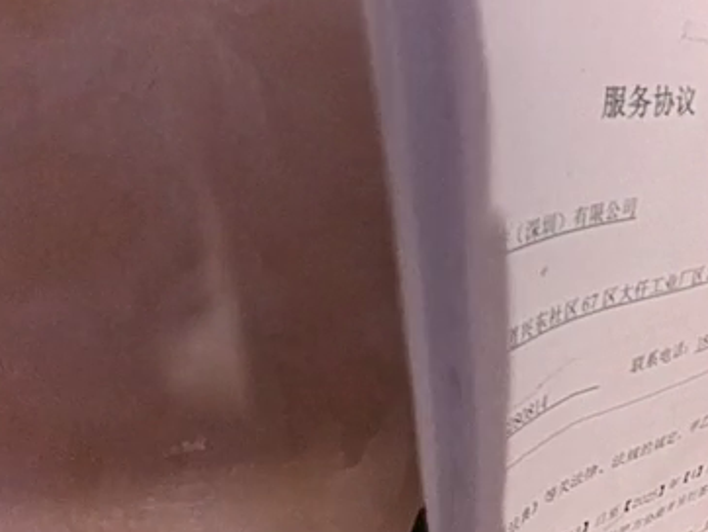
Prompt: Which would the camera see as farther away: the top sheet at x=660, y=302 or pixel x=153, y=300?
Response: The top sheet at x=660, y=302

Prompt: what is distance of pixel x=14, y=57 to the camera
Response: 7.6 cm

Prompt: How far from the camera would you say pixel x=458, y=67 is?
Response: 10.0 cm

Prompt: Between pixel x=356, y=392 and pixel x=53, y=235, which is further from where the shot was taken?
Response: Pixel x=356, y=392

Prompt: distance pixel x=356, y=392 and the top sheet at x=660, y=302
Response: 6.8 cm

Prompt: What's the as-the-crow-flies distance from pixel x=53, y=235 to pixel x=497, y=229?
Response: 6.9 cm

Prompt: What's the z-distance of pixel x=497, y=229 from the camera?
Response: 11.2 cm

